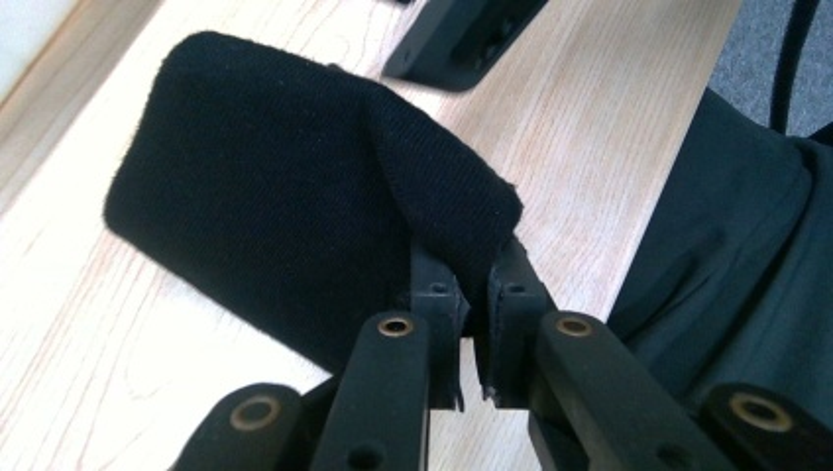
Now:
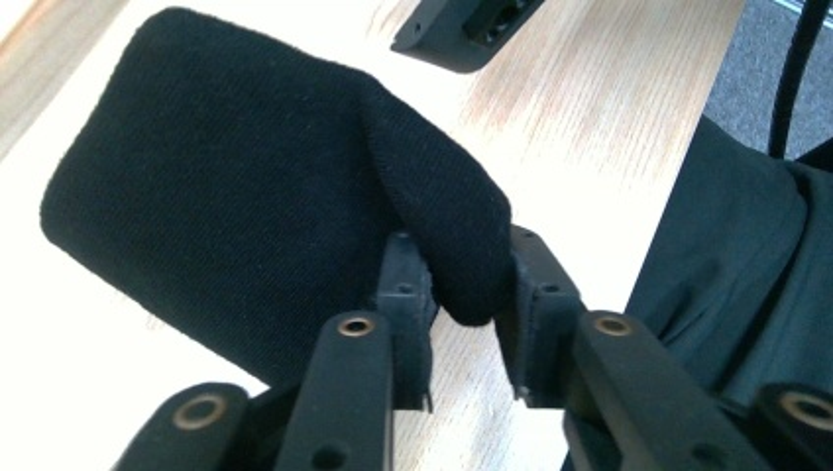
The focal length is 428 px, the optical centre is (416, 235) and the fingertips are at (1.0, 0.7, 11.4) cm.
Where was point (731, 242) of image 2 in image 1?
[736, 212]
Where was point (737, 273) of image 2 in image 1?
[742, 241]
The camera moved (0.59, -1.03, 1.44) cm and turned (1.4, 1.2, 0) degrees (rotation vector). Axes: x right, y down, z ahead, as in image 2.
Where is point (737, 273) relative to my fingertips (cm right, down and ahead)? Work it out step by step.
Match in image 1: (742, 241)
Lens distortion: small
With the camera's turn undone = (742, 241) rotated by (-1.4, -1.2, 0) degrees = (728, 251)
Disparity in y = 251 - 273 = -22 px
Pixels from centre = 251 - 235 = 16 px
Depth = (focal length * move down - pixels from centre * move ahead) / disparity = (428 * (-1.03) - 16 * 1.44) / (-22) = (-440.84 - 23.04) / (-22) = -463.88 / (-22) = 21.1 cm
Right of the camera ~ 16.0 cm
Down from the camera ~ 1.9 cm
From the fingertips = (right, down, depth) - fingertips = (16.0, 1.9, 21.1) - (1.0, 0.7, 11.4) = (15.0, 1.2, 9.7) cm
If I closed now, would that point be between the fingertips? no
